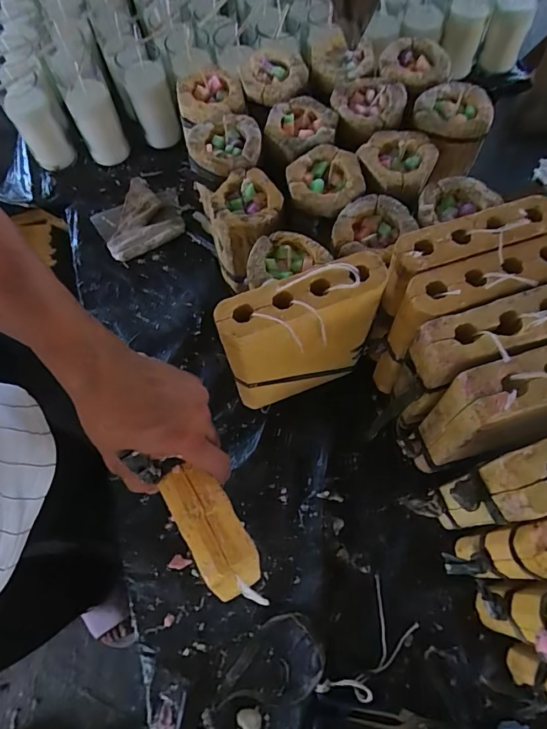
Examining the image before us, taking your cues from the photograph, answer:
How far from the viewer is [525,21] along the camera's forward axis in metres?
0.806

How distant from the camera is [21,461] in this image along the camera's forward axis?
1.495ft

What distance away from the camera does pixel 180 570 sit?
48.6 centimetres

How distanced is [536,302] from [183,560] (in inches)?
17.32

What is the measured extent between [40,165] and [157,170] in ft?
0.607

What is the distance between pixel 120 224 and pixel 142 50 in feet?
0.833

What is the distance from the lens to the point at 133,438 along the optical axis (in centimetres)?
31.8

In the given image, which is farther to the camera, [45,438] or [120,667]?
[120,667]

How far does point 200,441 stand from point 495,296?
0.924ft

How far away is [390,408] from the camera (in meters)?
0.442

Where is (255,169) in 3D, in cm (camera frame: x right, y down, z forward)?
(-2.1, -22.9, 51.6)

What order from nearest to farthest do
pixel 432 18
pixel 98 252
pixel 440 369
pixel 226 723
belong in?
pixel 440 369 < pixel 226 723 < pixel 98 252 < pixel 432 18

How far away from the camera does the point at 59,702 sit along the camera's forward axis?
1032mm

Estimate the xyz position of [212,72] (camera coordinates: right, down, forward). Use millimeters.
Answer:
(-81, -386, 579)

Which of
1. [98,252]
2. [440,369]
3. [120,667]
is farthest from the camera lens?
[120,667]

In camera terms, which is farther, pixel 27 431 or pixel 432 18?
pixel 432 18

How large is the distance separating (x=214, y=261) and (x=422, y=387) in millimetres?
379

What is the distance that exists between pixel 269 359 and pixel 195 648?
31.0 cm

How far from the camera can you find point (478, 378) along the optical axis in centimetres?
35.3

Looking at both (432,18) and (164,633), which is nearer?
(164,633)

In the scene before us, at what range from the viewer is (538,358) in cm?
36.0

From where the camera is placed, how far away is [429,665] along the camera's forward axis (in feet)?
1.470

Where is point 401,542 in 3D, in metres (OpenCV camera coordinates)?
(0.144, 0.199, 0.491)
